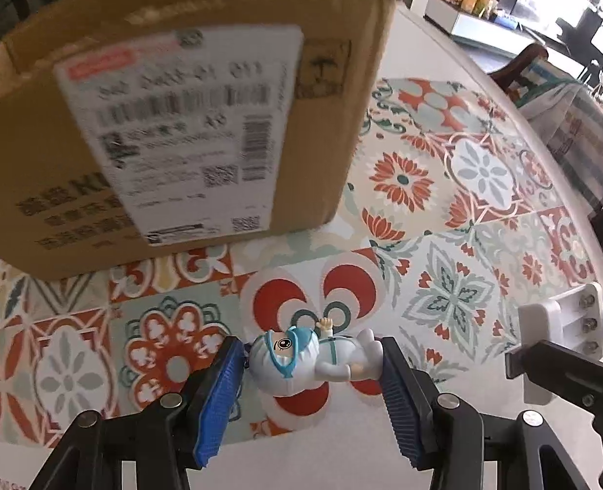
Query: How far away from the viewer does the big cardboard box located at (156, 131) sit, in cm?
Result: 9.1
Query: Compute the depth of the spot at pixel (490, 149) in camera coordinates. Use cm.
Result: 24.9
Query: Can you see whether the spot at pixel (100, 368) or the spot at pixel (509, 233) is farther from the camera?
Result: spot at pixel (509, 233)
